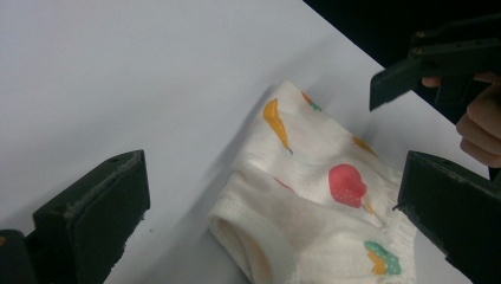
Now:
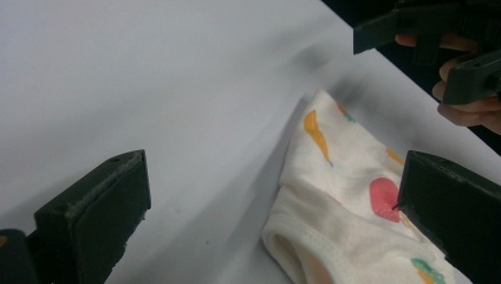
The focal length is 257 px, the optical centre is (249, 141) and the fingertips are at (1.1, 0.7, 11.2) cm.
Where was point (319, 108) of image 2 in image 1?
[282, 97]
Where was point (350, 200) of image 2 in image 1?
[308, 186]
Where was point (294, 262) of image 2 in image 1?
[239, 246]
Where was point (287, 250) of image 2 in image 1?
[232, 234]
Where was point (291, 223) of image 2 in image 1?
[234, 207]
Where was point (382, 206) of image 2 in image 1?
[342, 192]
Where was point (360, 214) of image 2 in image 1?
[317, 200]
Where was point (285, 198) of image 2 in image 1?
[233, 183]
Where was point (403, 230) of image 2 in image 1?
[363, 215]
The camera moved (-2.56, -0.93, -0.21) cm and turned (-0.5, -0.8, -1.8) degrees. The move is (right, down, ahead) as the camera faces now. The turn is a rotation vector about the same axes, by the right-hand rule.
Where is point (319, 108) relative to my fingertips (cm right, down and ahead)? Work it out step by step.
Match in image 1: (282, 97)
Lens distortion: small
Corrected for the turn = (282, 97) rotated by (0.5, 0.8, 1.8) degrees = (287, 96)
Shift in x = 287 - 319 = -32 px
Pixels from centre = 287 - 249 = 38 px
Depth = (focal length × move right - pixels from centre × move ahead) / shift = (257 × (-2.56) - 38 × (-0.21)) / (-32) = (-657.92 - (-7.98)) / (-32) = -649.94 / (-32) = 20.3 cm
Right of the camera = (x - centre x) × depth / focal length = (319 - 249) × 20.3 / 257 = 5.5 cm
Down from the camera = (y - centre y) × depth / focal length = (108 - 141) × 20.3 / 257 = -2.6 cm
From the fingertips = (right, down, depth) - fingertips = (5.5, -2.6, 20.3) - (1.1, 0.7, 11.2) = (4.4, -3.3, 9.1) cm
Is that point where the fingertips would close? no
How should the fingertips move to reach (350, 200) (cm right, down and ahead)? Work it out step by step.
Match in image 1: (308, 186)
Lens distortion: small
Corrected for the turn = (308, 186) rotated by (0.5, 0.8, 1.8) degrees = (310, 186)
Shift in x = 310 - 350 = -40 px
Pixels from centre = 310 - 249 = 61 px
Depth = (focal length × move right - pixels from centre × move ahead) / shift = (257 × (-2.56) - 61 × (-0.21)) / (-40) = (-657.92 - (-12.81)) / (-40) = -645.11 / (-40) = 16.1 cm
Right of the camera = (x - centre x) × depth / focal length = (350 - 249) × 16.1 / 257 = 6.3 cm
Down from the camera = (y - centre y) × depth / focal length = (200 - 141) × 16.1 / 257 = 3.7 cm
From the fingertips = (right, down, depth) - fingertips = (6.3, 3.7, 16.1) - (1.1, 0.7, 11.2) = (5.2, 3.0, 4.9) cm
Is that point where the fingertips would close? no
